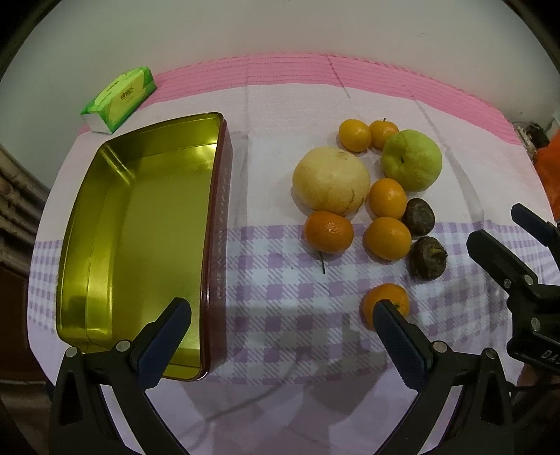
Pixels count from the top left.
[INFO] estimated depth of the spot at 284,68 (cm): 29
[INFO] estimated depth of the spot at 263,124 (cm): 24
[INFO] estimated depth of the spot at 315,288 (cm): 17
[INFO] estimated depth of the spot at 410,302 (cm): 16
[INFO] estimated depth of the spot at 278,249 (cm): 18
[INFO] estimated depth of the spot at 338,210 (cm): 16
